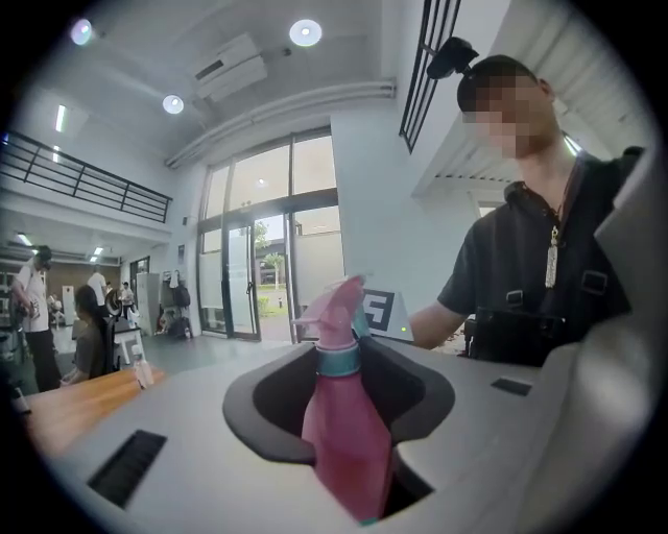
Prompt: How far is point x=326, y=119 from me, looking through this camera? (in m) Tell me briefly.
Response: 2.43 m.

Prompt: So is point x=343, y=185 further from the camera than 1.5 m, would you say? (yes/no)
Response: yes

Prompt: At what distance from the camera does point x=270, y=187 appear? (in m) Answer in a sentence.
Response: It's roughly 2.71 m from the lens.

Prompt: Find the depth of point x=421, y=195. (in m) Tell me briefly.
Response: 2.09 m, roughly.

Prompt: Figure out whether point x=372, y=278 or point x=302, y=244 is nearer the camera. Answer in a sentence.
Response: Point x=372, y=278 is in front.

